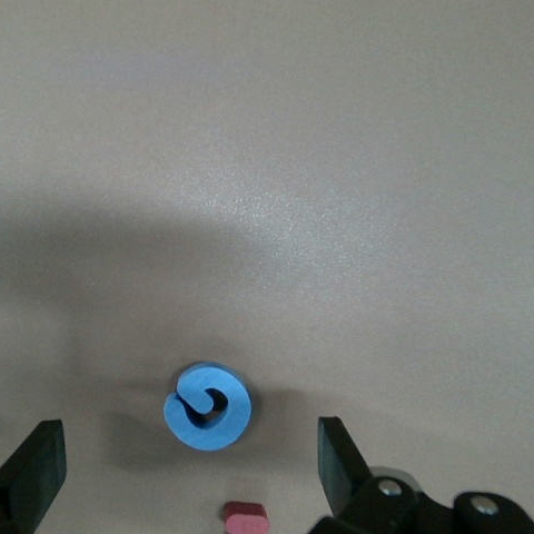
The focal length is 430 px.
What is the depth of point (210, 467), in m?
0.170
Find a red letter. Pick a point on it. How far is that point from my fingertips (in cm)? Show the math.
Where the fingertips would meet: at (191, 425), depth ~ 16.4 cm
Red letter: at (246, 514), depth ~ 16.5 cm
Ahead = object depth - fingertip depth = 16.5 - 16.4 = 0.1 cm
Right of the fingertips ~ 2.1 cm
Down from the fingertips ~ 3.5 cm
Distance = sqrt(ahead**2 + right**2 + down**2) = sqrt(0.1**2 + 2.1**2 + 3.5**2) = 4.1 cm
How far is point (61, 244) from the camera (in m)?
0.160
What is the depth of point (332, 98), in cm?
16.4
